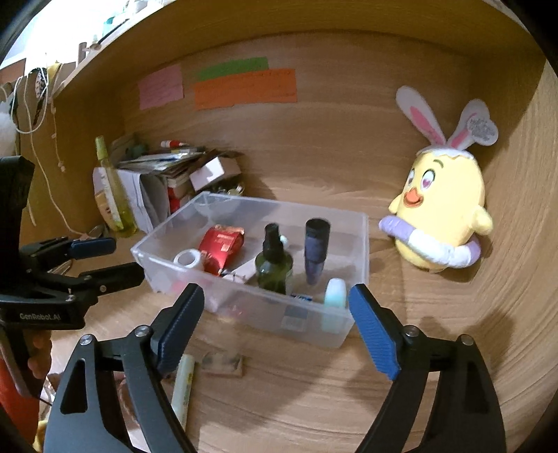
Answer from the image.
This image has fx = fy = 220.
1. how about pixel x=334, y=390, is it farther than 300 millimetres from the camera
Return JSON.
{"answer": false}
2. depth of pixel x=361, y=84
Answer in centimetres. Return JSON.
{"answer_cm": 26.8}
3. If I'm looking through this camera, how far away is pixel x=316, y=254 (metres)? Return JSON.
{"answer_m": 0.225}
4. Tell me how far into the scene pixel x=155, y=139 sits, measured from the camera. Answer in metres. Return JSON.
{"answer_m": 0.438}
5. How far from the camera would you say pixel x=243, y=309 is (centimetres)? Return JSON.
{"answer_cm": 20.0}
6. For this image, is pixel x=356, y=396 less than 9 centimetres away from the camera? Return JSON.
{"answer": false}
